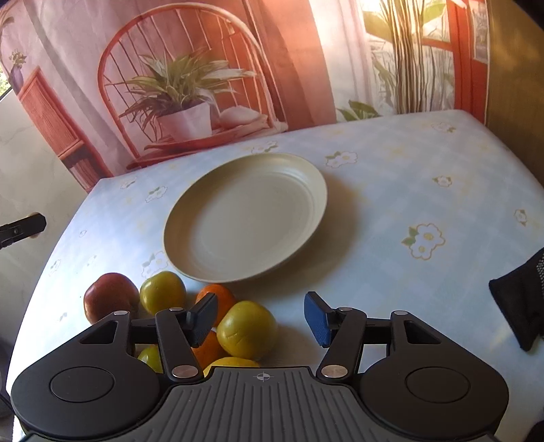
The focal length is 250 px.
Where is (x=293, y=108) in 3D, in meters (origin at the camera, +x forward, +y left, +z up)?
(0.495, -0.074, 0.275)

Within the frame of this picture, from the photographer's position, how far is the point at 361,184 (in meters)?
0.28

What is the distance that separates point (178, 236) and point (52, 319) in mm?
281

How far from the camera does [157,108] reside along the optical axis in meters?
0.51

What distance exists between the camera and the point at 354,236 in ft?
0.78

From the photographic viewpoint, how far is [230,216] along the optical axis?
0.31 m

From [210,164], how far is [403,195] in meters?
0.31

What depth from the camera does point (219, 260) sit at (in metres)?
0.27

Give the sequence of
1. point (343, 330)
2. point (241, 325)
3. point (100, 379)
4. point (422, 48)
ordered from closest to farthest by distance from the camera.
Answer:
point (100, 379), point (343, 330), point (241, 325), point (422, 48)

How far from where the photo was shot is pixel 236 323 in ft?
0.56

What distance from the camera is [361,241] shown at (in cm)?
23.3

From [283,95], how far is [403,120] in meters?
0.25

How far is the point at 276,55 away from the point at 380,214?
0.37 metres

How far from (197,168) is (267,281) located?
0.28 m

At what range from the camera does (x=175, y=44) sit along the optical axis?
38.1cm

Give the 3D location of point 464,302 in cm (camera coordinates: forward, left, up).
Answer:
(15.8, -17.3, -5.5)

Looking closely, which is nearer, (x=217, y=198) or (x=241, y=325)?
(x=241, y=325)

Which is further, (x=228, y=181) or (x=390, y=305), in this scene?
(x=228, y=181)

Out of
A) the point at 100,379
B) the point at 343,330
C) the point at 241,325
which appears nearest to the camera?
the point at 100,379

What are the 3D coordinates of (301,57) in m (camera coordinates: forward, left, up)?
(0.400, -0.082, 0.348)

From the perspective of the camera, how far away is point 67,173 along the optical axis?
2.740 feet

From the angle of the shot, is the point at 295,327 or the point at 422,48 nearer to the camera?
the point at 295,327

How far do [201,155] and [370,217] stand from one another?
0.34 m
